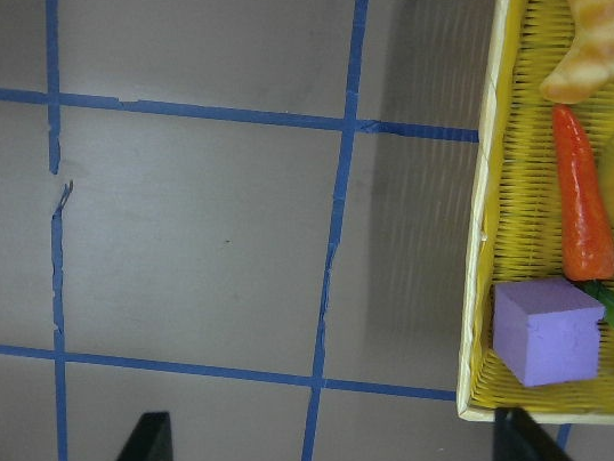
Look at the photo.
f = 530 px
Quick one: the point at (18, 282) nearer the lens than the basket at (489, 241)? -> nope
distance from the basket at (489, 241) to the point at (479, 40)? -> 156 millimeters
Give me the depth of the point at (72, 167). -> 445 millimeters
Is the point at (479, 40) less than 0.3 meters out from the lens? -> nope
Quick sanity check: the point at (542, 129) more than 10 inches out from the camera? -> yep
